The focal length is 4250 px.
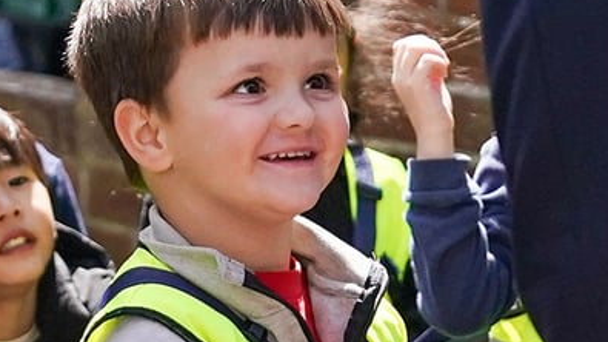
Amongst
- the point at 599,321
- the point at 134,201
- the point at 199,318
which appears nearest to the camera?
the point at 599,321

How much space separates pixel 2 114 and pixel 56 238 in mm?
235

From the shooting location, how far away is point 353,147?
707 centimetres

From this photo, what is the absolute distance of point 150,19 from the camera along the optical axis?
5184 millimetres

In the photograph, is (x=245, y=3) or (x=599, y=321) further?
(x=245, y=3)

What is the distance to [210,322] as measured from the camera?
4.86 meters

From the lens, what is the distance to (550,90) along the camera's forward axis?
3.17 meters

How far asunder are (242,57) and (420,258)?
51.8 inches

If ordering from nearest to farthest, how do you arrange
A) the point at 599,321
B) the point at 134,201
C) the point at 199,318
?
the point at 599,321 < the point at 199,318 < the point at 134,201

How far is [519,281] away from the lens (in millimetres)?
3263

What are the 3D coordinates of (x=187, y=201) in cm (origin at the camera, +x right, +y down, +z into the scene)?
(-14, 4, 520)

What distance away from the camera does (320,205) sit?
674cm

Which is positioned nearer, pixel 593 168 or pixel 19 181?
pixel 593 168

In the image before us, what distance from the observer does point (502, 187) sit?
6.74 metres

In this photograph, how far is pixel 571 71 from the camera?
3.15 metres

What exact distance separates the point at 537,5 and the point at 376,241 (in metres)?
3.71

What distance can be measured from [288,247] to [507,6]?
204cm

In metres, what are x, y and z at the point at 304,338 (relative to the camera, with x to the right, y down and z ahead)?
(0.00, 0.20, 4.97)

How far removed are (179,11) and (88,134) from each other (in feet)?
14.9

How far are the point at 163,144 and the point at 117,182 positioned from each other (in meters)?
4.43

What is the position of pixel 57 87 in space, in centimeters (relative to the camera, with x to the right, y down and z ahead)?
(-57, -19, 985)

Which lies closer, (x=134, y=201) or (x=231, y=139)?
(x=231, y=139)

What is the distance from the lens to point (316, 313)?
517 centimetres
